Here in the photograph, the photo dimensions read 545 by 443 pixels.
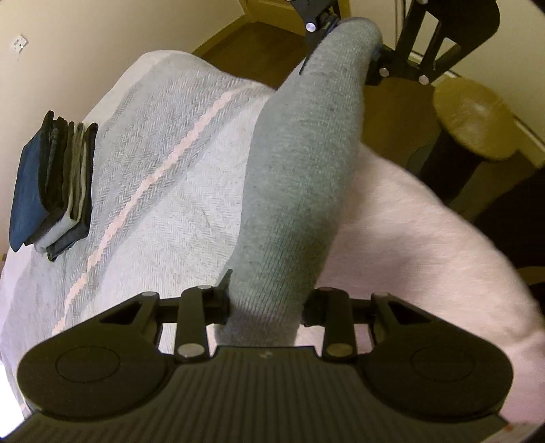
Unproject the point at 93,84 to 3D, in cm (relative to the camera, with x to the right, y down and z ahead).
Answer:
(-109.4, -87.2, 108.1)

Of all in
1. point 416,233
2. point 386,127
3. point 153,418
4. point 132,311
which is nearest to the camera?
point 153,418

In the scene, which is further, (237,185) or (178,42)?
(178,42)

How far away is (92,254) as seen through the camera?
450 mm

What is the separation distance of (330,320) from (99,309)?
505 millimetres

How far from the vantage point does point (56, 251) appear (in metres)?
0.490

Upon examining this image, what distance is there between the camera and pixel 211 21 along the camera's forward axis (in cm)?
136.0

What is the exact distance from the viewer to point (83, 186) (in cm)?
49.1

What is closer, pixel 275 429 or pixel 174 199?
pixel 275 429

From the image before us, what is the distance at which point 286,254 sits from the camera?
11.0cm

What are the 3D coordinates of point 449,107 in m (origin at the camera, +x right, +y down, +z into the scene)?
(0.473, -0.319, 0.502)

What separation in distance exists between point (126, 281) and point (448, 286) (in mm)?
497

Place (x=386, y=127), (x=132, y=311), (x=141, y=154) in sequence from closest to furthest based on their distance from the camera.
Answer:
1. (x=132, y=311)
2. (x=141, y=154)
3. (x=386, y=127)

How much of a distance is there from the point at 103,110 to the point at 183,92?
35.8 centimetres

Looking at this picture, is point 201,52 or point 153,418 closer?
point 153,418

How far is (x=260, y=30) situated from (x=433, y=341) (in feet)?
6.882

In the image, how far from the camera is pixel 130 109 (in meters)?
0.530

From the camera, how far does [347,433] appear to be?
0.037 meters

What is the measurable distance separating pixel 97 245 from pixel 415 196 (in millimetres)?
588

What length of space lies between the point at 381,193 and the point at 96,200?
57.8 centimetres

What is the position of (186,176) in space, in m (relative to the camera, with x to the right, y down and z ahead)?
(-0.144, -0.085, 0.407)

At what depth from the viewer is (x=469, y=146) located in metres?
0.454

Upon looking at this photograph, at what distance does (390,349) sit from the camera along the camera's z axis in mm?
61
